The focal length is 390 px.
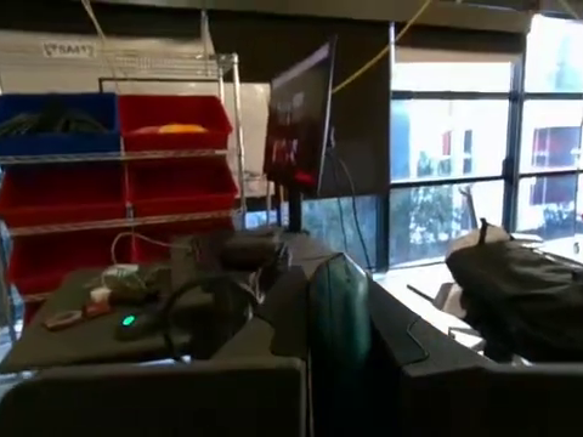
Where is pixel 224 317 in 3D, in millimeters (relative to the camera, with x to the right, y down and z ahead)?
(-66, 98, 389)

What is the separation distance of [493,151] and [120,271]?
433.6 centimetres

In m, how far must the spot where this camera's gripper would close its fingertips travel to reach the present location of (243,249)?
0.379

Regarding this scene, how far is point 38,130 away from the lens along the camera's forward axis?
1.957 meters

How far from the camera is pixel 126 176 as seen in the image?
210.7 centimetres

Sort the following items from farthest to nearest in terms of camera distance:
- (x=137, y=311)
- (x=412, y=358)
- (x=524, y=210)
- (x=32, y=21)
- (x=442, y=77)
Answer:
(x=524, y=210), (x=442, y=77), (x=32, y=21), (x=137, y=311), (x=412, y=358)

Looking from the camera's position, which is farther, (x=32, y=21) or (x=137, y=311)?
(x=32, y=21)

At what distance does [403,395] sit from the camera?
6.3 cm

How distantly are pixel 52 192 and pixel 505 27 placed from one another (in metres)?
4.211

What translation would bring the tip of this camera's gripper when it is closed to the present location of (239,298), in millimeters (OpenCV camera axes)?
(-63, 61, 288)

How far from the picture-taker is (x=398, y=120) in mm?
3901

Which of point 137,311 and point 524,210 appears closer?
point 137,311

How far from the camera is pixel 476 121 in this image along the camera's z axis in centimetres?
421.4

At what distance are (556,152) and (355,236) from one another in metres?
2.667

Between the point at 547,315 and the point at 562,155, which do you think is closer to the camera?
the point at 547,315

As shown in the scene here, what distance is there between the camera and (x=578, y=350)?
93.4 centimetres

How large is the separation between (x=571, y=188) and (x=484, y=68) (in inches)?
73.08

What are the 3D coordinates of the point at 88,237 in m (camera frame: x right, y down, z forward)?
(-1.050, 0.097, 2.035)

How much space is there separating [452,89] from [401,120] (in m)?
0.660

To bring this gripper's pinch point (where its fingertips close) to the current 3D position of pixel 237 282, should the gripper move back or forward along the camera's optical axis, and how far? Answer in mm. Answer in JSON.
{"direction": "forward", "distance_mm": 306}

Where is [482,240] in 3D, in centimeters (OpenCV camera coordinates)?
(68.9, 8.1, 140.9)

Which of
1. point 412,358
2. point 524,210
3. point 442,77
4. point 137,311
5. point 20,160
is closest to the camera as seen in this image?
point 412,358

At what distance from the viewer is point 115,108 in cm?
209.8

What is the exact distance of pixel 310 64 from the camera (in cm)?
89.7

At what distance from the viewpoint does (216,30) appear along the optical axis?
284.9 centimetres

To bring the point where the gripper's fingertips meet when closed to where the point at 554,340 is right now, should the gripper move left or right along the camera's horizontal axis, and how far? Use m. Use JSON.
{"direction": "right", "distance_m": 0.642}

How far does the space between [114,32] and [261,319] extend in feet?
10.057
